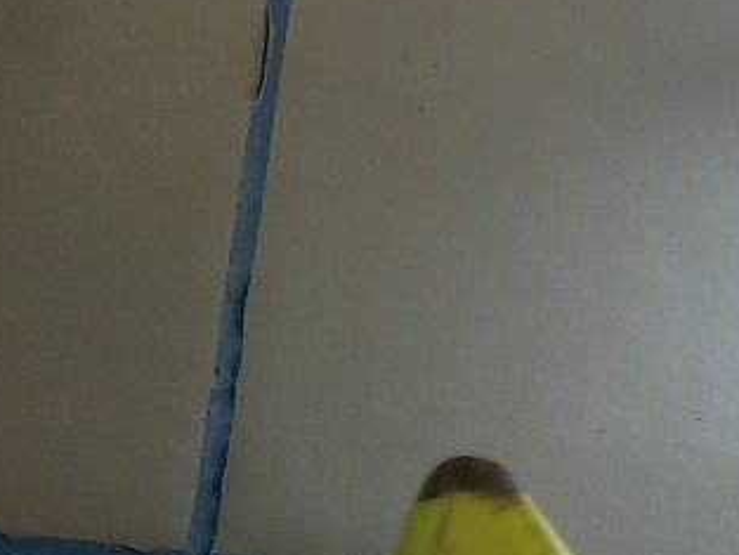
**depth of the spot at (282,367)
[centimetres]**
38.7 centimetres

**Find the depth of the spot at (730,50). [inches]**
23.8 inches

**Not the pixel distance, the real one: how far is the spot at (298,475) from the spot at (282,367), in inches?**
1.5 inches

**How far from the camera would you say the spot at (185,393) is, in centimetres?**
36.1 centimetres

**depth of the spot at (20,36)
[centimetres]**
33.8 centimetres

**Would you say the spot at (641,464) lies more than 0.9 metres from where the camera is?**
no

